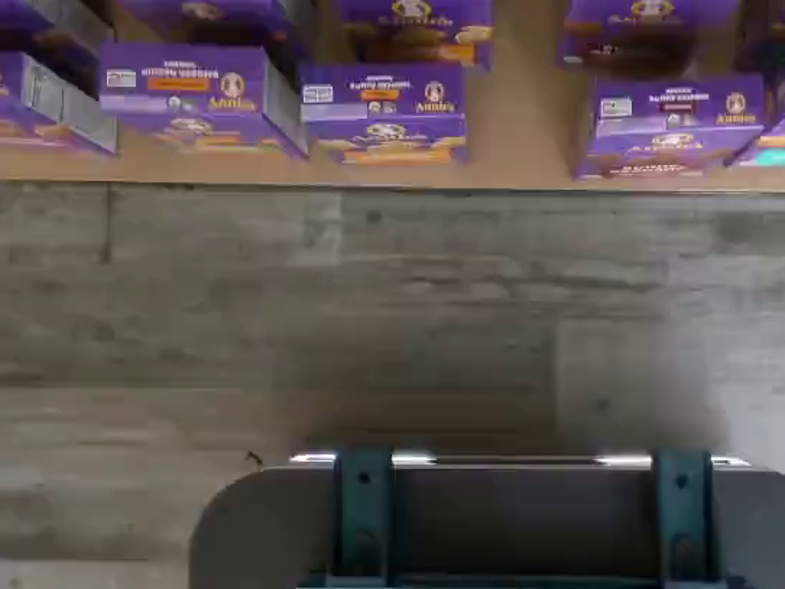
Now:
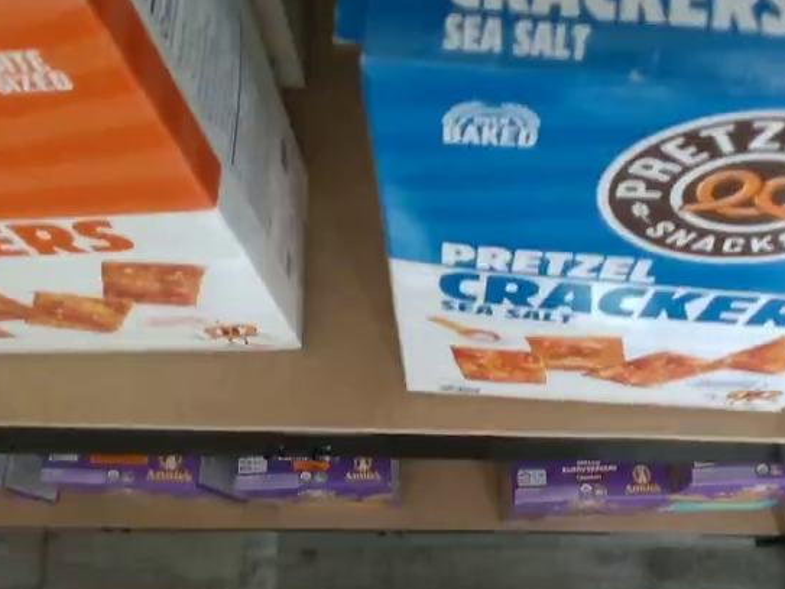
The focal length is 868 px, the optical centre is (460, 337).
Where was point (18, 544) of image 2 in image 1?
[82, 203]
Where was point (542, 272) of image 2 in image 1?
out of view
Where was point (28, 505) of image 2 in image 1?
[88, 158]
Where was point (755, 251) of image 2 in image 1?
out of view
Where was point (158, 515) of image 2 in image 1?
[220, 170]
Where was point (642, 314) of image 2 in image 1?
out of view
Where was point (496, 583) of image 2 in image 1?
[563, 247]
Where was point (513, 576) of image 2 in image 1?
[581, 240]
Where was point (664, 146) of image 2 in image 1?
out of view
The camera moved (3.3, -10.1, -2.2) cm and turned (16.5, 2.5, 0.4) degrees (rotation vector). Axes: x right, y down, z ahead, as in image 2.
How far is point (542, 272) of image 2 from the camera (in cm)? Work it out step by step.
In image 1: out of view, so can't triangulate
Depth ~ 20.5 cm
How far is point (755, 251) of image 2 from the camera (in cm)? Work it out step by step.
In image 1: out of view, so can't triangulate
Depth ~ 18.7 cm
